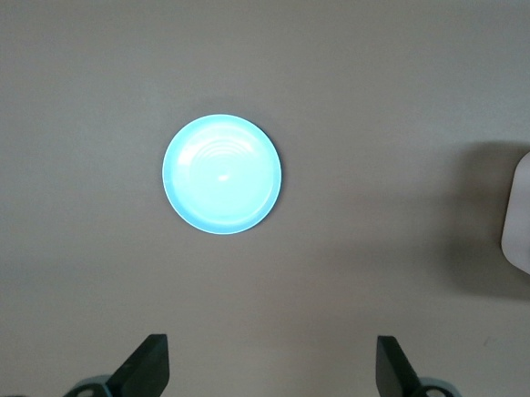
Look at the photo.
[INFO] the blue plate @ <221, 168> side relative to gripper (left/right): left
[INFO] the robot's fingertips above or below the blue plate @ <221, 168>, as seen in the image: below
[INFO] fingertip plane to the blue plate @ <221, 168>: 41 centimeters
